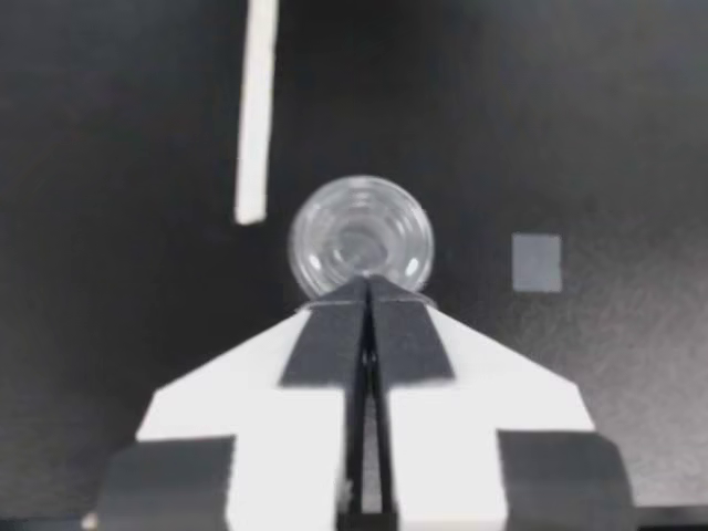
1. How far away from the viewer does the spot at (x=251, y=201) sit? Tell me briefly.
From the lens, the spot at (x=251, y=201) is about 255 mm away.
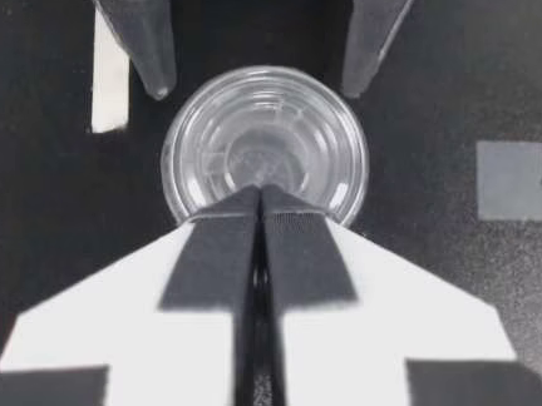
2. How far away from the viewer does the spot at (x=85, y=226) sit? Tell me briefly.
From the lens, the spot at (x=85, y=226) is about 202 mm away.
